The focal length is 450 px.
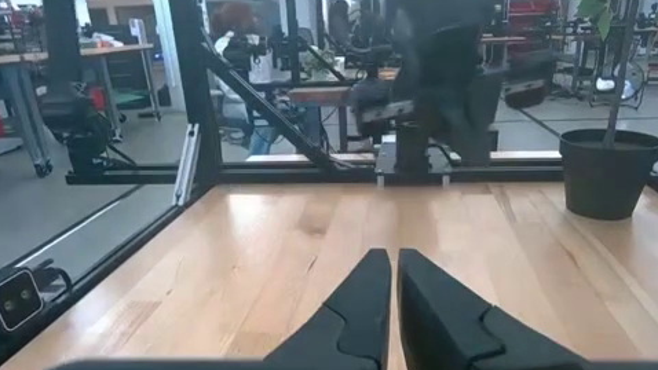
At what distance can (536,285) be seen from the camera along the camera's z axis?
1.430ft

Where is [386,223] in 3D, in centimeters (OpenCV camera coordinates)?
(7.8, 5.2, 60.1)

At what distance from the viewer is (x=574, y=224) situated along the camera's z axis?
1.848 feet

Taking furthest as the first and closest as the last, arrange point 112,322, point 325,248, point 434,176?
1. point 434,176
2. point 325,248
3. point 112,322

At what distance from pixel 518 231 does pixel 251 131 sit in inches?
21.22

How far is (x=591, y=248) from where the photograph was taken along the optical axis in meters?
0.50

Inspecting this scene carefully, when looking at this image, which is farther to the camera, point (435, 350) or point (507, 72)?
point (507, 72)

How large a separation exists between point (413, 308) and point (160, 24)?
5.07 meters

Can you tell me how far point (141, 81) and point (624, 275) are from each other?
176.80 inches

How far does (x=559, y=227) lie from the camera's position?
557 mm

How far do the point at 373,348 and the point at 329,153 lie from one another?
775 mm

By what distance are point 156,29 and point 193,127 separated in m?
4.35

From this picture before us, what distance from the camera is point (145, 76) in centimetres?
431.5

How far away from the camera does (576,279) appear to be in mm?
439

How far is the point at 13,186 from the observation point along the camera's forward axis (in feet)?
10.98

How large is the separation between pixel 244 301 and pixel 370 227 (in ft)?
0.70

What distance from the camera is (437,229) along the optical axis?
0.58 metres

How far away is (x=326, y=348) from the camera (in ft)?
0.20

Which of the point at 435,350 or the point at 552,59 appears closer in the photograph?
the point at 435,350

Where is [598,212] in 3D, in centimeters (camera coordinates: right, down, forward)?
(35.6, 3.6, 57.0)

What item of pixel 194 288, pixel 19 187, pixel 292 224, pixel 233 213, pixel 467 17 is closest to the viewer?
pixel 467 17

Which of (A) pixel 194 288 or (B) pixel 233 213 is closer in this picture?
(A) pixel 194 288

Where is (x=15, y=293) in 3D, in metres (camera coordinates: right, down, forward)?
(-0.275, 0.096, 0.400)
